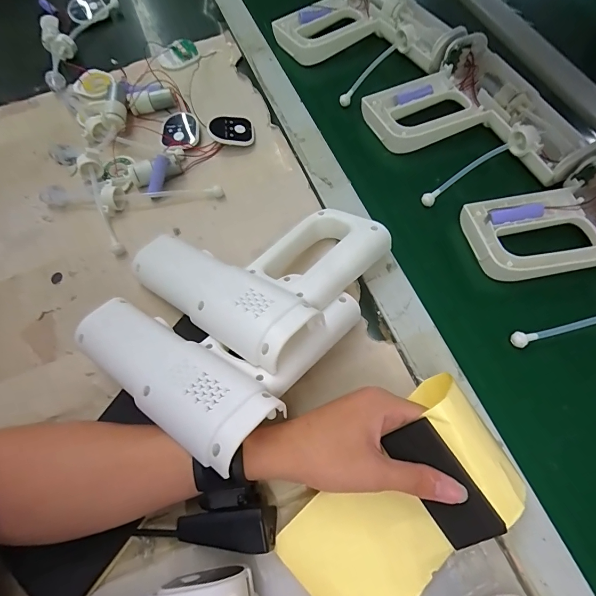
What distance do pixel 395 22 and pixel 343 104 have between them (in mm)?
149

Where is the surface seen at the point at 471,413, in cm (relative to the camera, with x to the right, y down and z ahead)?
(13.5, 9.0, 28.2)

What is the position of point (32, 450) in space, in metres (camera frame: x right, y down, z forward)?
(-0.196, 0.112, 0.267)

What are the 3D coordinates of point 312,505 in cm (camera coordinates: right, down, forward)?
(1.1, 15.8, 27.6)

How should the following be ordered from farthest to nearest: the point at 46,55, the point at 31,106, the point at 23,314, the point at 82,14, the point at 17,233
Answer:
the point at 46,55 > the point at 82,14 > the point at 31,106 > the point at 17,233 > the point at 23,314

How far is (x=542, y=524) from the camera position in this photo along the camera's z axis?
0.895 feet

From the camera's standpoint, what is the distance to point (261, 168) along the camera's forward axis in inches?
17.82

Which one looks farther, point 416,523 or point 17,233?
point 17,233

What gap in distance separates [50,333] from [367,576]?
0.37 metres

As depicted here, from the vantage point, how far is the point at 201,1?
559 mm

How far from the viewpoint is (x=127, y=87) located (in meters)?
0.51

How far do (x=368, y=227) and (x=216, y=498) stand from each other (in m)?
0.26

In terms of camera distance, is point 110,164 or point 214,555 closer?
point 214,555

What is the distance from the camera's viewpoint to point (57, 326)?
38.6cm

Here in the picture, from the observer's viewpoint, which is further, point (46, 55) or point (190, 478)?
point (46, 55)

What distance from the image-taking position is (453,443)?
0.26m

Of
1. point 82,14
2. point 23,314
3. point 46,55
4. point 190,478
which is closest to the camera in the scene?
point 190,478

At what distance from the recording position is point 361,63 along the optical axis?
492 mm

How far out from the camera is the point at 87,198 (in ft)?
1.43

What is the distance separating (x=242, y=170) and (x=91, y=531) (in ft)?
1.29

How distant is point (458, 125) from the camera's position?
0.43 metres

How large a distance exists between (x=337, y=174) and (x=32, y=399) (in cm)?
41.1

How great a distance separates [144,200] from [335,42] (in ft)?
1.13
